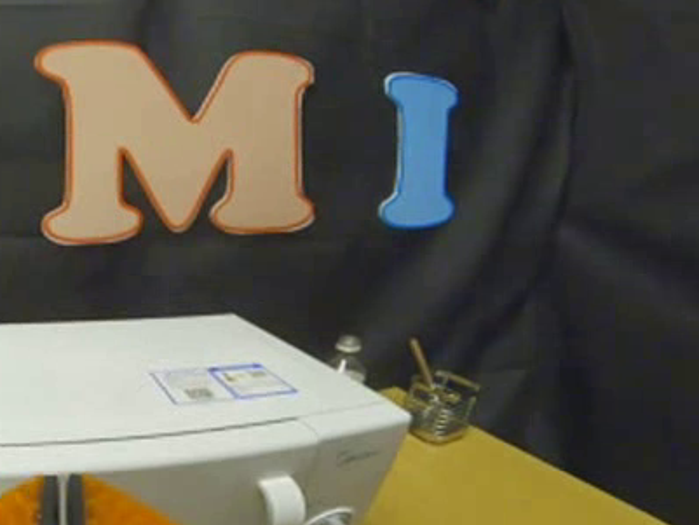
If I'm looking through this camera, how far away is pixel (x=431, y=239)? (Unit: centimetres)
85 cm

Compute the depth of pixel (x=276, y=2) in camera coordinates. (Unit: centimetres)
64 cm

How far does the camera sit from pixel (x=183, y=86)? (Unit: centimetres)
59 cm

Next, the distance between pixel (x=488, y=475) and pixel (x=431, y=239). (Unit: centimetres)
38 cm

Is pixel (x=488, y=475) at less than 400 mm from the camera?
No

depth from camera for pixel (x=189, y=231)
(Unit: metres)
0.63 m

